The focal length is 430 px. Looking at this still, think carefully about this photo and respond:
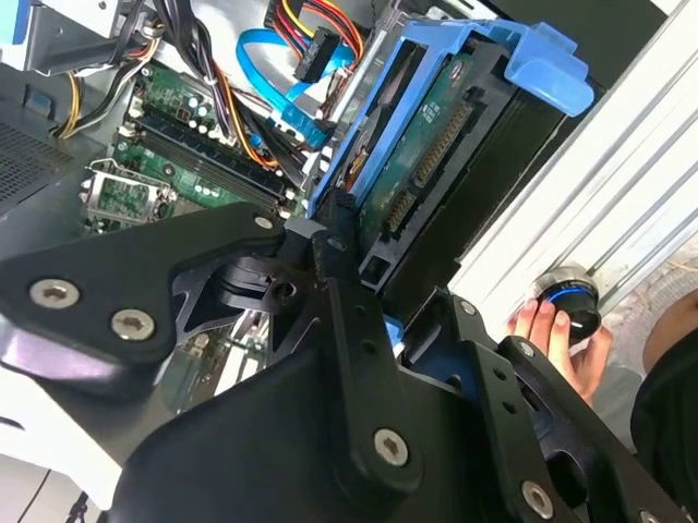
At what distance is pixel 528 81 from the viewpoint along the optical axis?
9.5 cm

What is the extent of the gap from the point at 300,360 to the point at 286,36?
0.18 meters

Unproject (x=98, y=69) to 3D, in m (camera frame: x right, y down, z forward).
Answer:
(-0.163, -0.125, 0.281)

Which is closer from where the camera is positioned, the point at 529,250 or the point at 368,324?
the point at 368,324

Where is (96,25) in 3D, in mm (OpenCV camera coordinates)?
(-120, -112, 204)

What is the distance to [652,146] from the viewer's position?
1.284 ft

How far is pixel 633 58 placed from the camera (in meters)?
0.20

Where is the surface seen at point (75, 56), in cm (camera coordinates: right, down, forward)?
(-15.8, -11.9, 25.0)

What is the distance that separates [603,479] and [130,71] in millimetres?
394

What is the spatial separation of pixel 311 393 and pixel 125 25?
0.965 ft

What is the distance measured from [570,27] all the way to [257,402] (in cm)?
20.8

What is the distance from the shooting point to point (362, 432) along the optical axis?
0.205ft

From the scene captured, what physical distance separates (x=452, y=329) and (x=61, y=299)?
0.09 meters

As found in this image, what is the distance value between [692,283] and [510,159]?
65.2 cm

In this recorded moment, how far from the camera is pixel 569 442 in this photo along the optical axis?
9.5cm

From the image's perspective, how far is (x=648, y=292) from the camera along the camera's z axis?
59.8 centimetres

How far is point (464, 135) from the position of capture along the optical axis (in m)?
0.11

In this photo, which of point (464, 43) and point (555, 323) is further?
point (555, 323)

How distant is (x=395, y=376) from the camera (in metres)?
0.08

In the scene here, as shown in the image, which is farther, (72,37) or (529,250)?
(529,250)

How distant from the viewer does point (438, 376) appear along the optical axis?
108mm

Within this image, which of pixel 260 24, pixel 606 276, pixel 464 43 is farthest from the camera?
pixel 606 276

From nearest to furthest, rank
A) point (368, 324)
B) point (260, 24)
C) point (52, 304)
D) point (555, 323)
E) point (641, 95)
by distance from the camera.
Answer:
point (52, 304), point (368, 324), point (260, 24), point (641, 95), point (555, 323)
